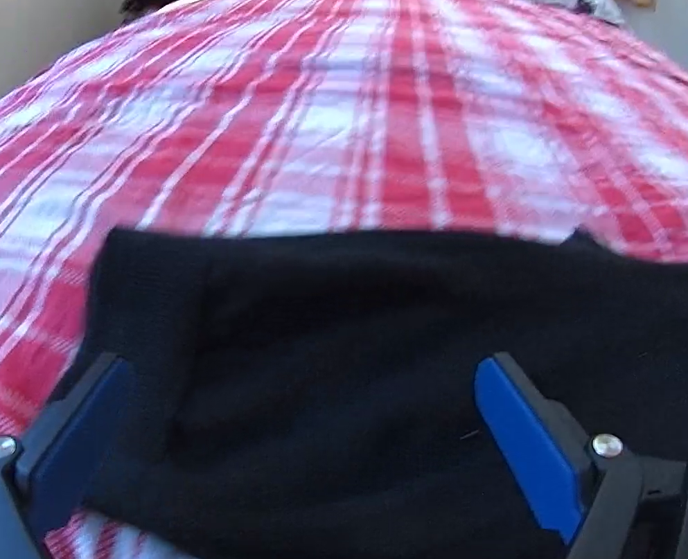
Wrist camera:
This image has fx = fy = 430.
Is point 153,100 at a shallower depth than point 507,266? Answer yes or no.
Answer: no
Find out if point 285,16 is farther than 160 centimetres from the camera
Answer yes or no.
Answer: no
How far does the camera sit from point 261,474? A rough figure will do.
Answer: From the viewpoint of this photo, point 261,474 is 13 centimetres away.
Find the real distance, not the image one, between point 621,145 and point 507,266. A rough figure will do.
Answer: The Euclidean distance from point 621,145 to point 507,266 measures 28 centimetres.
